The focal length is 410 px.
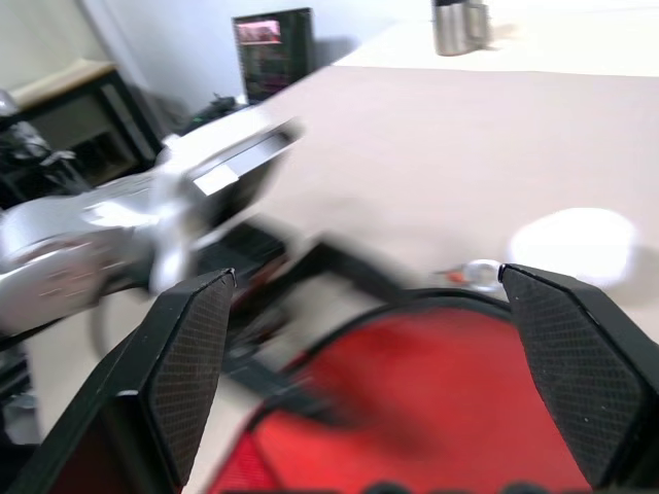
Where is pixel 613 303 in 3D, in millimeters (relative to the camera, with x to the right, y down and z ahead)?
(53, 10, 73)

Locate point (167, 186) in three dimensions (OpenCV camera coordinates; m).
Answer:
(-0.066, -0.025, 0.174)

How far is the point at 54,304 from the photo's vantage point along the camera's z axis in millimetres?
228

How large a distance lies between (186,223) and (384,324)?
0.133 metres

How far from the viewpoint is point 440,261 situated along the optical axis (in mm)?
304

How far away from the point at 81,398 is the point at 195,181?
0.116 m

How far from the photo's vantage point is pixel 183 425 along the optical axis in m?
0.071

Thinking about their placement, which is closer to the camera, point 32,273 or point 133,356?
point 133,356

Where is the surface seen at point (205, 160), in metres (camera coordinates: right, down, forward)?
(-0.047, -0.034, 0.163)

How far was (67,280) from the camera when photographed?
221 mm

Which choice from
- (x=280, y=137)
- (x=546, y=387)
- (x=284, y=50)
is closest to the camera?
(x=546, y=387)

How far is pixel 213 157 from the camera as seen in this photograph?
0.165m

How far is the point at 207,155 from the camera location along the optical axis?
0.164 meters

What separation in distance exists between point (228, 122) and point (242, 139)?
0.012m

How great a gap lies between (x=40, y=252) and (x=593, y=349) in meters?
0.235

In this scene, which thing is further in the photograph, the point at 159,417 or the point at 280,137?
the point at 280,137

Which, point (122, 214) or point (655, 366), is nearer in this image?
point (655, 366)

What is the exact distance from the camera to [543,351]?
86 mm

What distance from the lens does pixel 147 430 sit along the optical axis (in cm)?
6.1

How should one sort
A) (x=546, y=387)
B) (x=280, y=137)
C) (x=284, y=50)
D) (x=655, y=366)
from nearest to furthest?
(x=655, y=366) < (x=546, y=387) < (x=280, y=137) < (x=284, y=50)

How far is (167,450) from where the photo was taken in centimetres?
6.5

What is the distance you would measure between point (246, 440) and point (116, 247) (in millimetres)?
127
